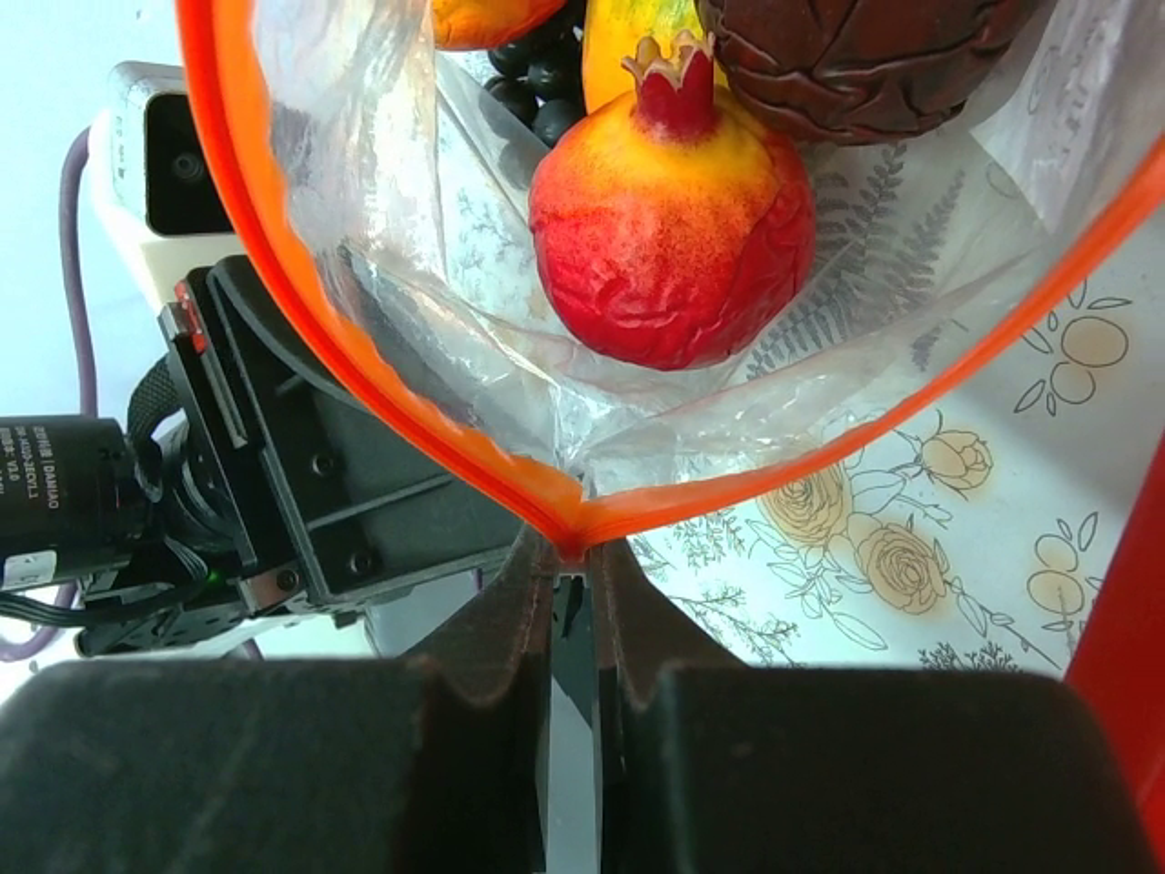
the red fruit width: 2.3 in
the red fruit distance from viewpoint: 5.4 in
